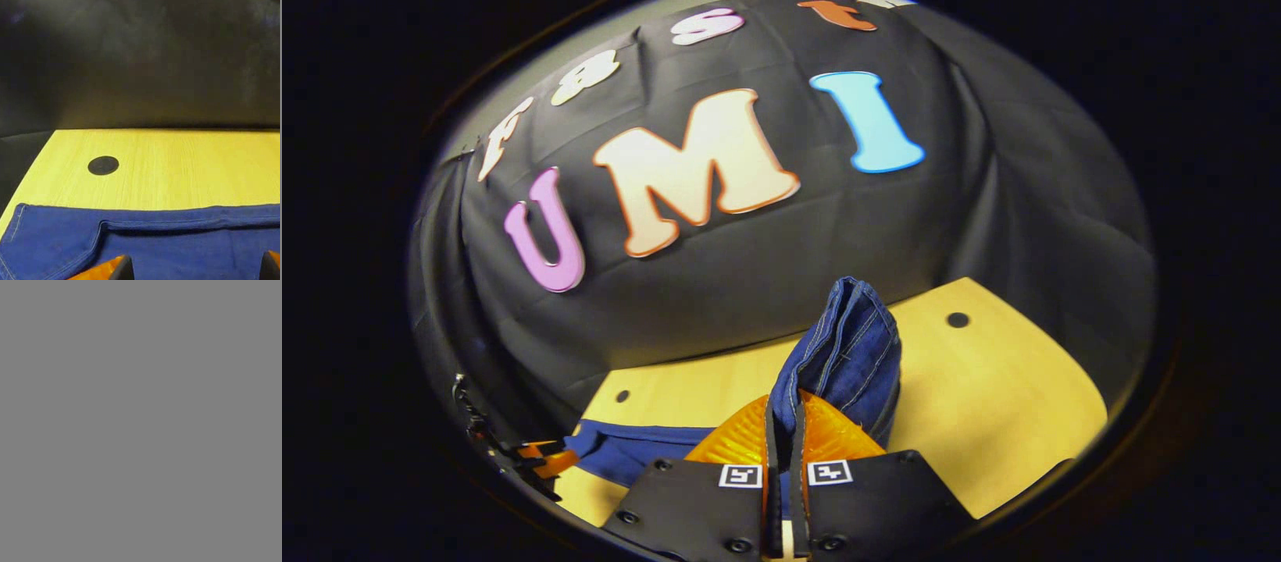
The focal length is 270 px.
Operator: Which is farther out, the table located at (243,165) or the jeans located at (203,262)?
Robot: The table
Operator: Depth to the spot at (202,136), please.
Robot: About 0.514 meters
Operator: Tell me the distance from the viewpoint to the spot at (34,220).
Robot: About 0.320 meters
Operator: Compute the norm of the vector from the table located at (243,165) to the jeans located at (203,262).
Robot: About 0.232 meters
